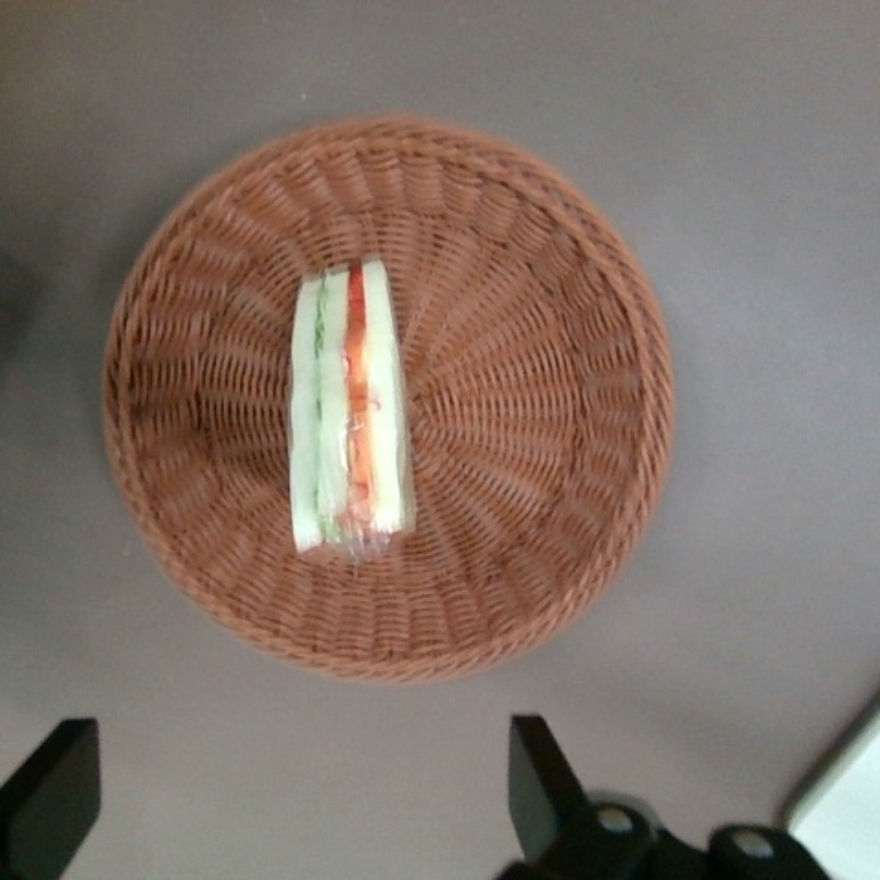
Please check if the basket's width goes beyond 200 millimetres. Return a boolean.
true

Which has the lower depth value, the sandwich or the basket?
the sandwich

